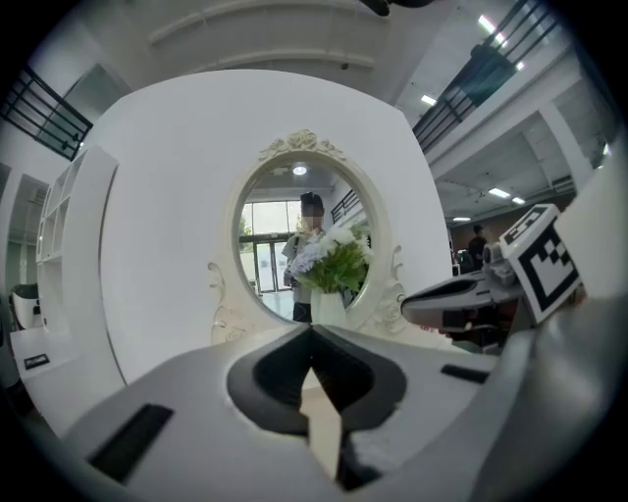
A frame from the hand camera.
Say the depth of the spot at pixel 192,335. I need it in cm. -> 35 centimetres
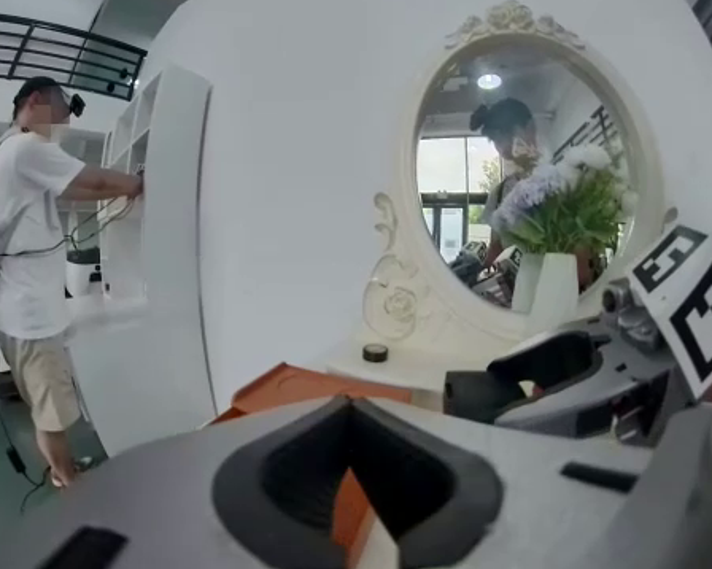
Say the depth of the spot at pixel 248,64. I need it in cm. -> 73 centimetres
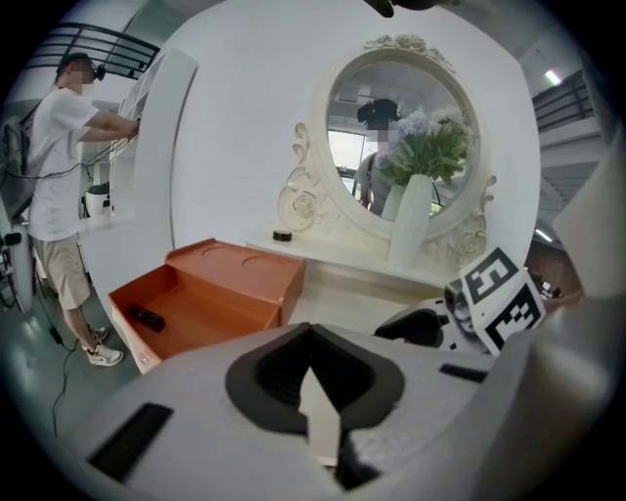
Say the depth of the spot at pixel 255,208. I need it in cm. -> 54 centimetres
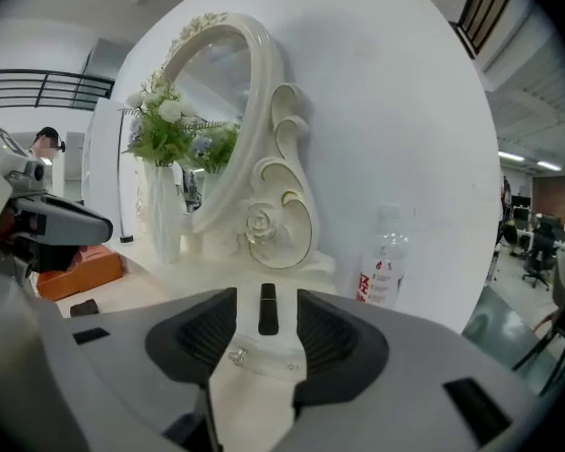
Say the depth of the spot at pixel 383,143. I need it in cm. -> 20 centimetres
